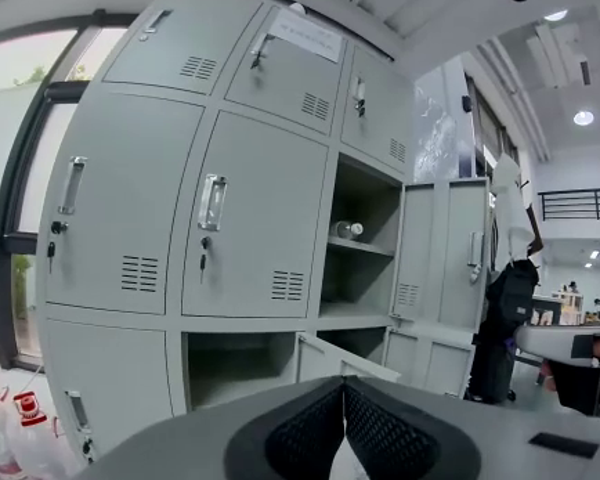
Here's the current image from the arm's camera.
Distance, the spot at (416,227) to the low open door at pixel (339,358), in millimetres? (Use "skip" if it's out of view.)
440 mm

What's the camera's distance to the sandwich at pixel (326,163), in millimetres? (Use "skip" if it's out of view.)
skip

